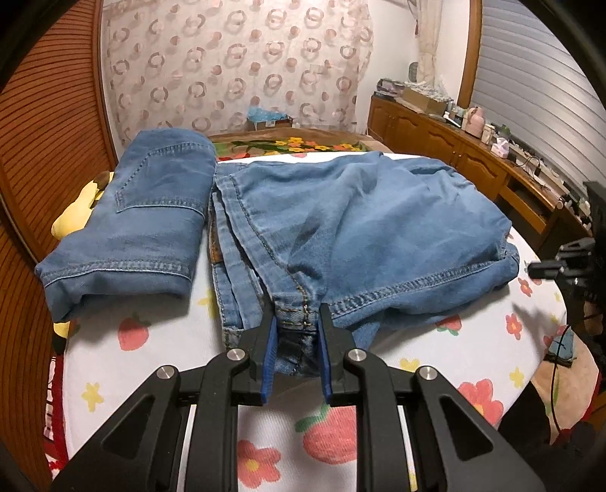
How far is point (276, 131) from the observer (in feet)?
4.036

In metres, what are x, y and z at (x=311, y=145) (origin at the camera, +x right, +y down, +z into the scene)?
(0.079, -0.571, 1.135)

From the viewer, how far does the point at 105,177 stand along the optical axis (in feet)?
1.418

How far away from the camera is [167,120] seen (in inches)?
57.30

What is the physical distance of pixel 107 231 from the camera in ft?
0.482

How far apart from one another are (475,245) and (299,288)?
0.646 feet

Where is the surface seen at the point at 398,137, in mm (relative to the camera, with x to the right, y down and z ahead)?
(845, -977, 1643)

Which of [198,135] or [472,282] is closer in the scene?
[472,282]

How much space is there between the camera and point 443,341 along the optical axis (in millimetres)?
161

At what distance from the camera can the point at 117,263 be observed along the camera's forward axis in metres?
0.132

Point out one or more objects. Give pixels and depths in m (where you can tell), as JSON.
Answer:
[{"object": "bed", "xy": [159, 363]}, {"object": "yellow pillow", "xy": [78, 212]}, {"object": "pants", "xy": [360, 227], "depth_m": 0.170}]

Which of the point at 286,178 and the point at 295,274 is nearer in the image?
the point at 295,274

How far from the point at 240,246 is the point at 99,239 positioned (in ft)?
0.400

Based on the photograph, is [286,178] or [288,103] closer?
[286,178]

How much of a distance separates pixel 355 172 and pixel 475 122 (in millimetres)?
1699

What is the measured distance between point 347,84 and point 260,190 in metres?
2.073

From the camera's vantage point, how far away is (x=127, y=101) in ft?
3.878

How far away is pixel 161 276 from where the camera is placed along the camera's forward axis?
0.147m
